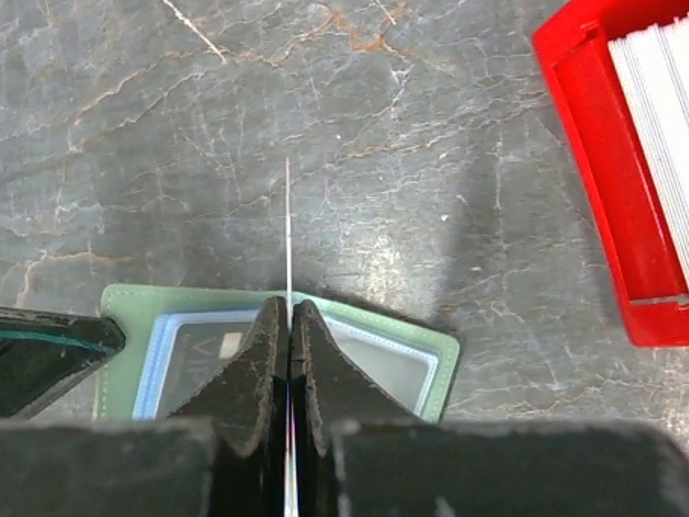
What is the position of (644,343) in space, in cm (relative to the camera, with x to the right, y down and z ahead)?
(10.1, 2.9, 20.9)

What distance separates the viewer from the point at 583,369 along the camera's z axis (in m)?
0.245

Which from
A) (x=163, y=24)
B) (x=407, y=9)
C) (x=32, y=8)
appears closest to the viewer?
(x=407, y=9)

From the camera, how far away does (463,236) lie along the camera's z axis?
10.27 inches

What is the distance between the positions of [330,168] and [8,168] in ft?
0.701

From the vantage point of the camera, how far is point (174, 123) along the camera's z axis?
12.21 inches

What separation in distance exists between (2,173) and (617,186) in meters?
0.339

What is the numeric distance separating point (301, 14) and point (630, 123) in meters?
0.164

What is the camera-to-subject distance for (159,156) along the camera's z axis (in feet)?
1.027

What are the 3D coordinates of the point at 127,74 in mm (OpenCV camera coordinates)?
(-122, -103, 321)

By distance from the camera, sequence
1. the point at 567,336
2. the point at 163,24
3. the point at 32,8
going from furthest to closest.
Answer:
the point at 32,8
the point at 163,24
the point at 567,336

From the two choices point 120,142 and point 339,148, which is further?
point 120,142

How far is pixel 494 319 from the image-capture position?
0.257 m

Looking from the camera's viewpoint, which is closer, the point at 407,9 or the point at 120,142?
the point at 407,9

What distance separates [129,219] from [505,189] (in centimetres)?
19.7

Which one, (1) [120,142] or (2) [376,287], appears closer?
(2) [376,287]

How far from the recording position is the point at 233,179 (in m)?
0.298

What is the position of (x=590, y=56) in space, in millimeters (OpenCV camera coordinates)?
(83, -68, 204)

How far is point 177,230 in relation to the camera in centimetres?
30.8

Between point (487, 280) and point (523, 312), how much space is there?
0.019 m

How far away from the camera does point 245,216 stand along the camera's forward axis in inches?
11.62

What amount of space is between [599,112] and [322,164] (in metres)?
0.124

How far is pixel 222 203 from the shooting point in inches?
11.80
